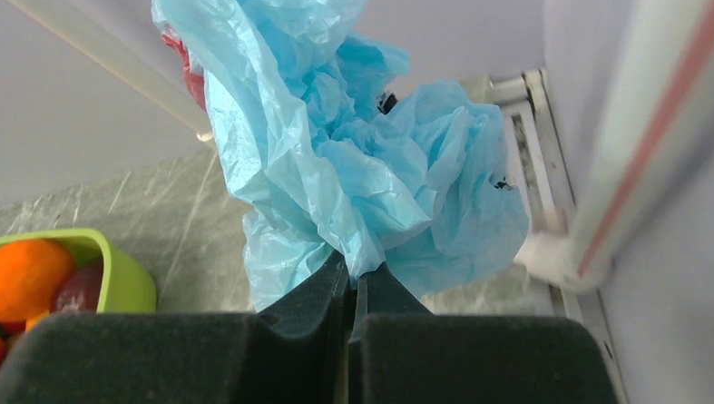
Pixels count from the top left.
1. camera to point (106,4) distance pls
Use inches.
Point (106,4) sits about 12.1 in away.
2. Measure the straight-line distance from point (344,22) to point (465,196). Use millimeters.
75 mm
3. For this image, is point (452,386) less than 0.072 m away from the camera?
yes
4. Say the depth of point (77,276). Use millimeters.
The depth is 397 mm.
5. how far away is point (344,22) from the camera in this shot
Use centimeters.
Estimated at 11.3 cm.
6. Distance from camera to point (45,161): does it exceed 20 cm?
yes
